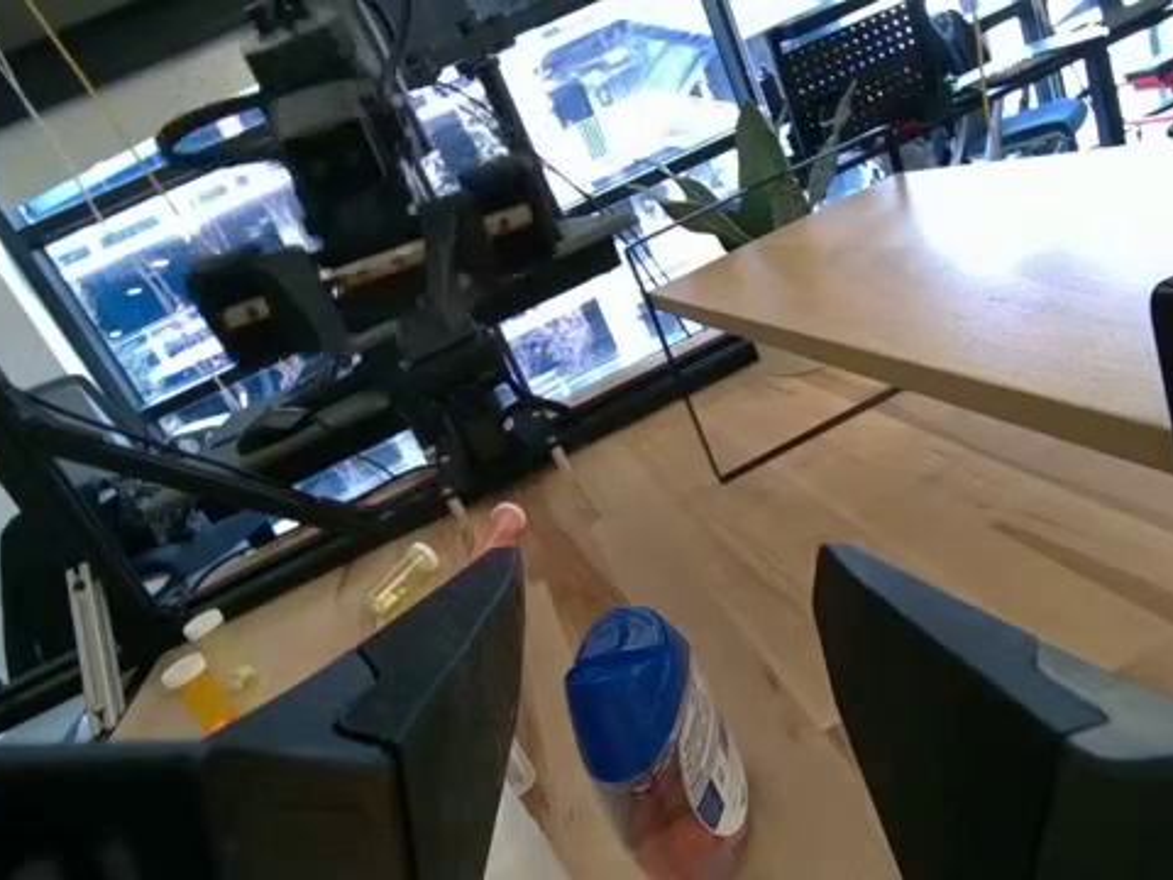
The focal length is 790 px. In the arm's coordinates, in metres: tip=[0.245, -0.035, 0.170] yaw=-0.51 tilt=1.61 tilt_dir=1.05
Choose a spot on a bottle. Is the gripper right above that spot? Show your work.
Bottle: at (658, 749)
Where the gripper would land: below the image
Error right in the image ≈ -0.041 m
Error up in the image ≈ 0.114 m
Image right, in the arm's axes = (cos(yaw), sin(yaw)) = (cos(-0.51), sin(-0.51)) = (0.873, -0.488)
Image up, in the arm's axes = (-sin(yaw), cos(yaw)) = (0.488, 0.873)
Move = error right × image right + error up × image up = -0.041 × (0.873, -0.488) + 0.114 × (0.488, 0.873) = (0.020, 0.120) m
New position = tip + move = (0.245, -0.035) + (0.020, 0.120) = (0.265, 0.085) m
Distance to move = √(0.020² + 0.120²) = 0.122 m
Lined up (within 0.02 m)? 0.122 ≥ 0.02, so no
